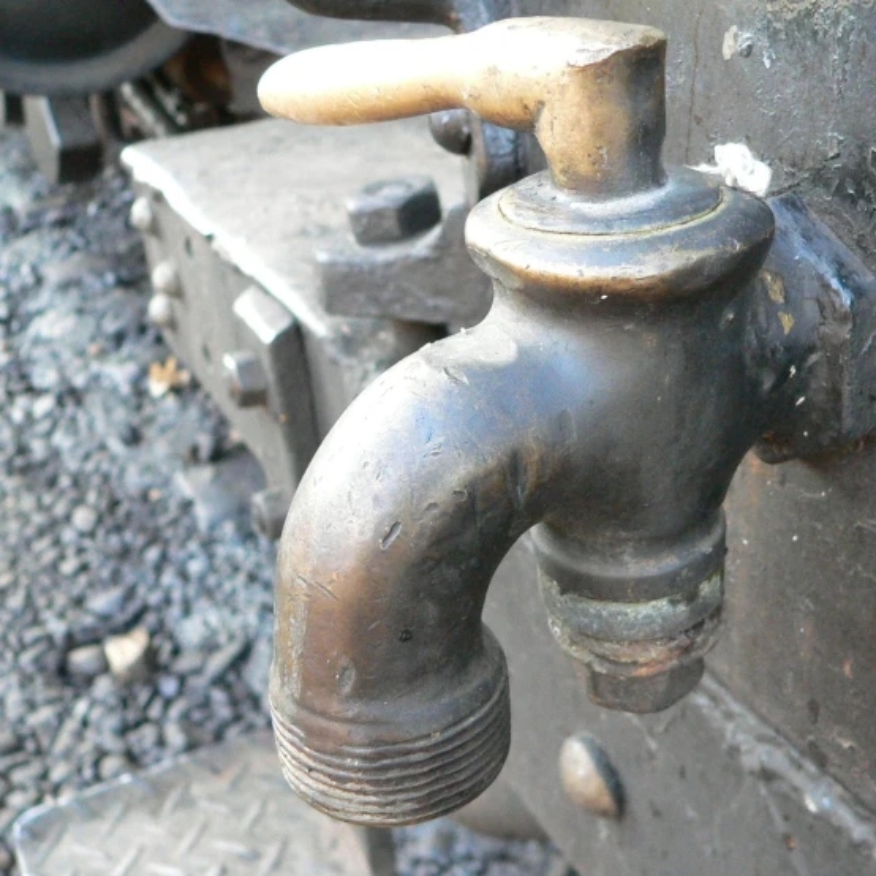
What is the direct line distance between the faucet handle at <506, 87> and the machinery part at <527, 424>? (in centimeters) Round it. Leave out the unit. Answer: 5
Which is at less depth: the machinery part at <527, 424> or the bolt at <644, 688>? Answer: machinery part
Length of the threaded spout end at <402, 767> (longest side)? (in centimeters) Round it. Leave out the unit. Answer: 3
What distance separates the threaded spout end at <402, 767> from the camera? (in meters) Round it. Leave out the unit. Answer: 0.30
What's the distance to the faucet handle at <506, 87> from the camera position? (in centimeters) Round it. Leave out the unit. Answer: 29
